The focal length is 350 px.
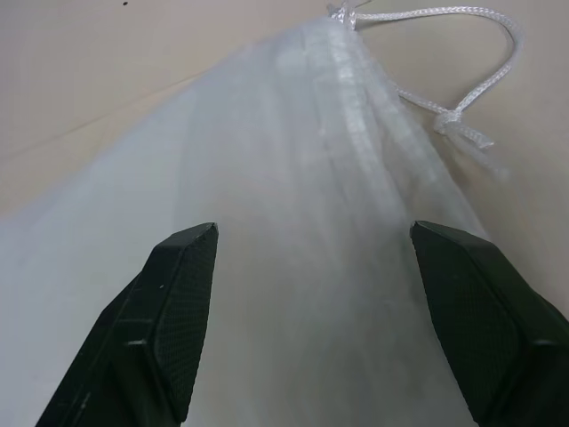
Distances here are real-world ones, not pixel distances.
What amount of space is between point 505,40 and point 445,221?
0.272 ft

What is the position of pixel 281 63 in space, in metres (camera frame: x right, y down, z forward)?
(-0.001, -0.066, 0.153)

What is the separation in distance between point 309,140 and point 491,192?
0.204 feet

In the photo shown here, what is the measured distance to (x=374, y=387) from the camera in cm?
8.0

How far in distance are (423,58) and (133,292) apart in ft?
0.448

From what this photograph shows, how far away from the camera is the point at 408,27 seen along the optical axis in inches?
5.92

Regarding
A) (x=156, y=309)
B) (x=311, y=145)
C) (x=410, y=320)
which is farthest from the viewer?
(x=311, y=145)

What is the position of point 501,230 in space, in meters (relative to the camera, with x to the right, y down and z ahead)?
(0.063, 0.005, 0.101)

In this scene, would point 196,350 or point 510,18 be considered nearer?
point 196,350

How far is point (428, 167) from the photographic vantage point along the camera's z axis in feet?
0.375

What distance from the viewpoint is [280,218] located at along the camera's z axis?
11.7 centimetres

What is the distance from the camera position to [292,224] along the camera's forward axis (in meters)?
0.114

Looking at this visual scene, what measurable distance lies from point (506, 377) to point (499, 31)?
5.26 inches

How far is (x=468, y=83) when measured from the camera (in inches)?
5.06

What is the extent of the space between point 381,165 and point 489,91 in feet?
0.168

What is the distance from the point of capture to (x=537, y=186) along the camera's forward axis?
0.345 feet

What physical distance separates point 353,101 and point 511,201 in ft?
0.209

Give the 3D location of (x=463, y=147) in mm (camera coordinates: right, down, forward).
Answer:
(60, -23, 116)

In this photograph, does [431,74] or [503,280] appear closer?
[503,280]

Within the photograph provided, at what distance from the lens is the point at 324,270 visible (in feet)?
0.341

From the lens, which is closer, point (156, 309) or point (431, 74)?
point (156, 309)

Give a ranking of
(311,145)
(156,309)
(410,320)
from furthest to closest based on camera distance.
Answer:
(311,145), (410,320), (156,309)

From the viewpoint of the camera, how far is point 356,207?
11.1 cm
